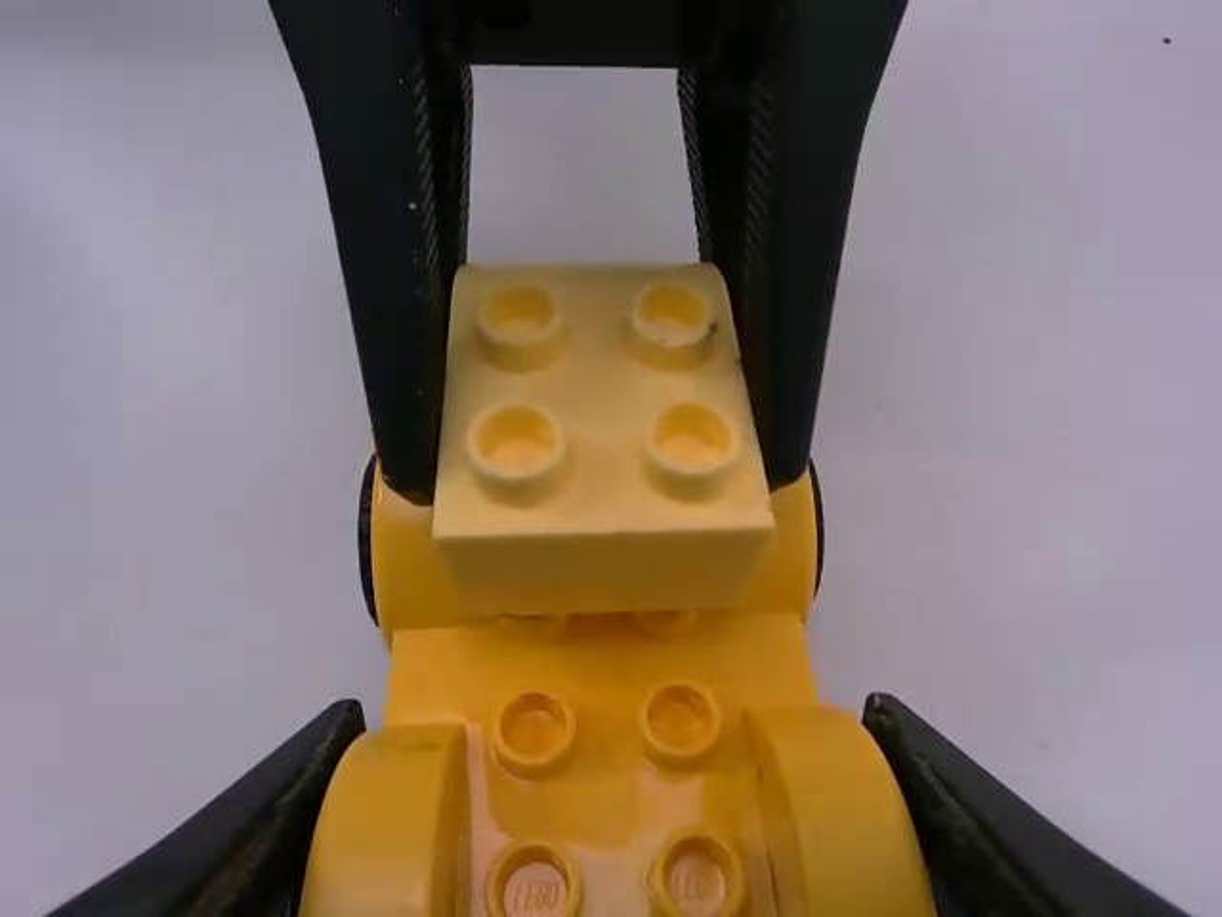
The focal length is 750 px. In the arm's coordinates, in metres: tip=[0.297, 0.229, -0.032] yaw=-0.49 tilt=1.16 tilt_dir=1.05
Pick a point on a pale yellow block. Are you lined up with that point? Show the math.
Pale yellow block: pixel (602, 558)
Where the gripper would land if it went straight down: (618, 741)
Offset right in the picture ~ -0.003 m
Offset up in the picture ~ 0.006 m
Picture right, in the arm's axes = (cos(yaw), sin(yaw)) = (cos(-0.49), sin(-0.49)) = (0.882, -0.471)
Picture up, in the arm's axes = (-sin(yaw), cos(yaw)) = (0.471, 0.882)
Move = offset right * picture right + offset up * picture up = -0.003 * (0.882, -0.471) + 0.006 * (0.471, 0.882) = (0.000, 0.007) m
Goal = tip + move = (0.297, 0.229) + (0.000, 0.007) = (0.297, 0.236) m
Length of the move = sqrt(0.000**2 + 0.007**2) = 0.007 m
Lined up (within 0.02 m)? 0.007 < 0.02, so yes
